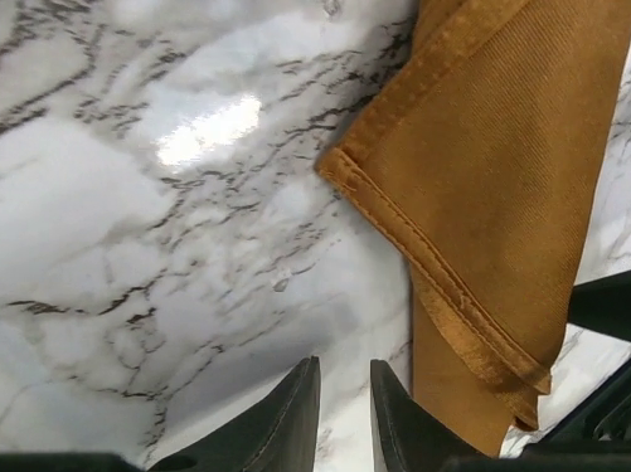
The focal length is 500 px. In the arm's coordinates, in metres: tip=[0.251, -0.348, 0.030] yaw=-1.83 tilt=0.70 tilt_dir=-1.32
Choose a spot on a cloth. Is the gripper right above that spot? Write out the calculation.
Cloth: at (471, 160)
Where the gripper would land: (319, 348)
Error right in the picture ≈ 0.033 m
Error up in the picture ≈ 0.060 m
Picture right, in the arm's axes = (cos(yaw), sin(yaw)) = (cos(-1.83), sin(-1.83)) = (-0.256, -0.967)
Picture up, in the arm's axes = (-sin(yaw), cos(yaw)) = (0.967, -0.256)
Move = error right * picture right + error up * picture up = 0.033 * (-0.256, -0.967) + 0.060 * (0.967, -0.256) = (0.050, -0.047) m
New position = tip + move = (0.251, -0.348) + (0.050, -0.047) = (0.301, -0.395) m
Length of the move = sqrt(0.050^2 + (-0.047)^2) = 0.069 m
Lined up (within 0.02 m)? 0.069 >= 0.02, so no
